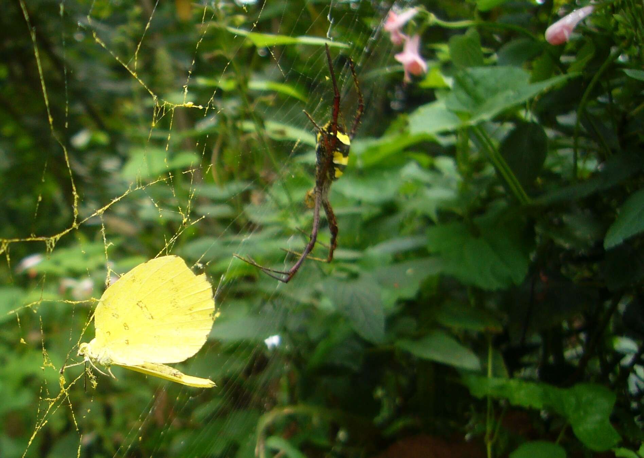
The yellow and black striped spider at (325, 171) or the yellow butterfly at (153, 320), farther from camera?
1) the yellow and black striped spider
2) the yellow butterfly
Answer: 1
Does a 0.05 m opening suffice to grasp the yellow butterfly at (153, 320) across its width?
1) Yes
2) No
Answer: 1
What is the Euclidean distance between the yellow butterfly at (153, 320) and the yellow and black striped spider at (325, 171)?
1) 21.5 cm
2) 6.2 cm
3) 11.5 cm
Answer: 2
